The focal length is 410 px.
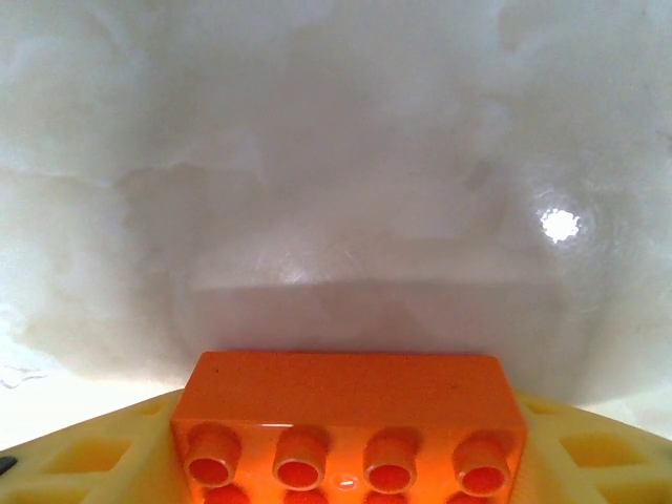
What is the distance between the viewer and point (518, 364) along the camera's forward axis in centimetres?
9.0

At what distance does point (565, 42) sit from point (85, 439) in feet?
0.331

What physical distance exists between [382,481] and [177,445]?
40 mm

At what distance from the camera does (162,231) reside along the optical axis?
0.268 feet

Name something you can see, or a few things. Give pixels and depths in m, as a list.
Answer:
- orange brick (352, 404): 0.076 m

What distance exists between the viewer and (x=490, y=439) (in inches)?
2.83

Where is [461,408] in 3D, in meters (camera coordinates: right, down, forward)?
(0.023, 0.028, 0.074)

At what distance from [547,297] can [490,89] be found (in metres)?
0.042

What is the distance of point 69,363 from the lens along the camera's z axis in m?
0.100

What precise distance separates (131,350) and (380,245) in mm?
64

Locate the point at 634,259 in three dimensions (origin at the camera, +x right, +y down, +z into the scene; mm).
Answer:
(56, 1, 77)

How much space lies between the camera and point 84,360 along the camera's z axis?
0.326 feet

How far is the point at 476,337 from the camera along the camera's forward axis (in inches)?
3.44

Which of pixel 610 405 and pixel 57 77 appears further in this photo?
pixel 610 405

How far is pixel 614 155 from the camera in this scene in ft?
0.225

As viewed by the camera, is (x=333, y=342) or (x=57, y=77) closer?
(x=57, y=77)

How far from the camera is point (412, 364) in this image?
0.277 ft
